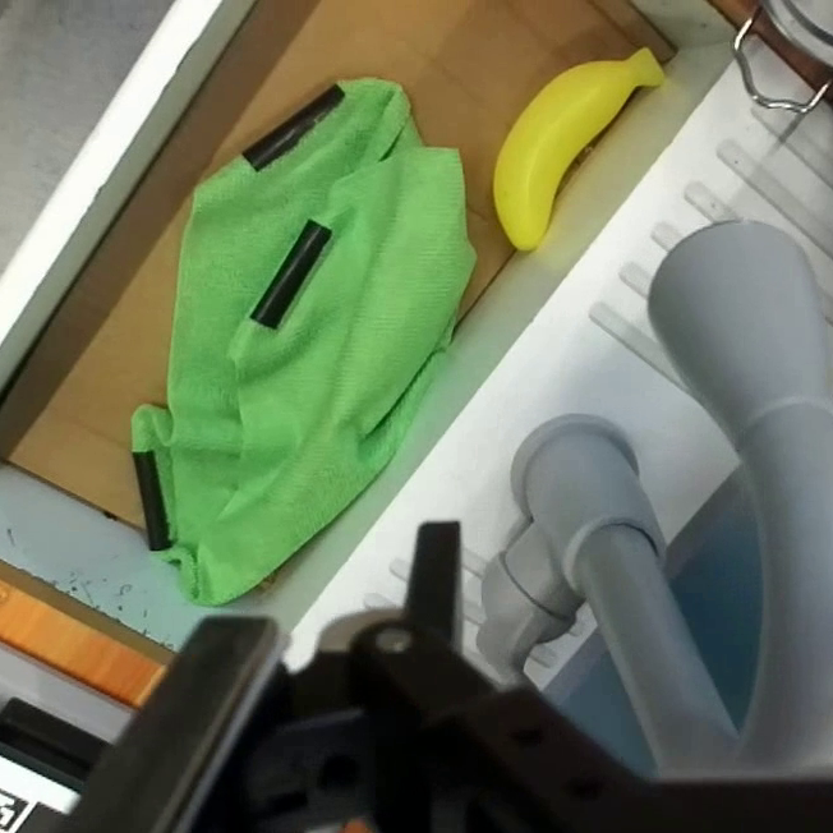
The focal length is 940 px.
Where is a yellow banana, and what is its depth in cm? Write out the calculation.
Pixel: (564, 139)
Opposite edges: (498, 220), (622, 59)
Size in the image = √((622 - 498)² + (220 - 59)²) = 203 px
True size ≈ 8.5 cm
Depth = focal length · true size / size in the image = 940 · 8.5 / 203 = 39.4 cm
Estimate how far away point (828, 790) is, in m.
0.095
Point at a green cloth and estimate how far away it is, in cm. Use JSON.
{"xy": [327, 344], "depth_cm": 40.5}
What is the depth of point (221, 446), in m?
0.424
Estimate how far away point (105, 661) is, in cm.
37.7
